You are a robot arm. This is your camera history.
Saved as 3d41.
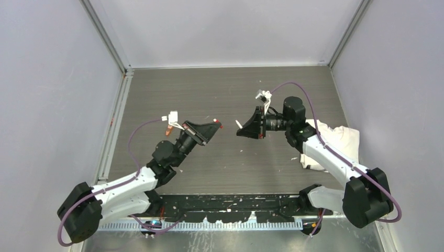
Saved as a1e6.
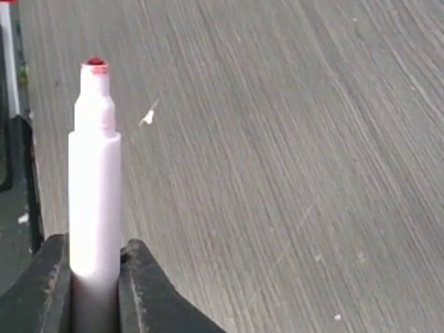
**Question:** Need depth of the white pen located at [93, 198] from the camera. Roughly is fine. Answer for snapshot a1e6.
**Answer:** Approx. 110mm.

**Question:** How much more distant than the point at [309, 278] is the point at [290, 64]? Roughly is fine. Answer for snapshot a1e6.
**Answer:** Approx. 73mm.

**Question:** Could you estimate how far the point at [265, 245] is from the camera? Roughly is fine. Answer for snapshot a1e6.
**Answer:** Approx. 385mm.

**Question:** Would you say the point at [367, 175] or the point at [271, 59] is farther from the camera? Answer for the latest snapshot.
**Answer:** The point at [271, 59].

